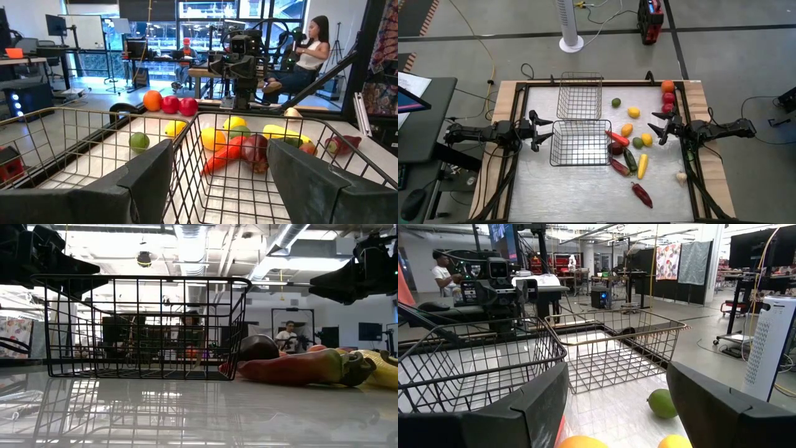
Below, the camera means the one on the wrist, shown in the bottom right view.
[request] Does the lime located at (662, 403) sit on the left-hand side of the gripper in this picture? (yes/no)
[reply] no
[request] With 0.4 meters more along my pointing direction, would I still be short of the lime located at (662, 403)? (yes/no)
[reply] no
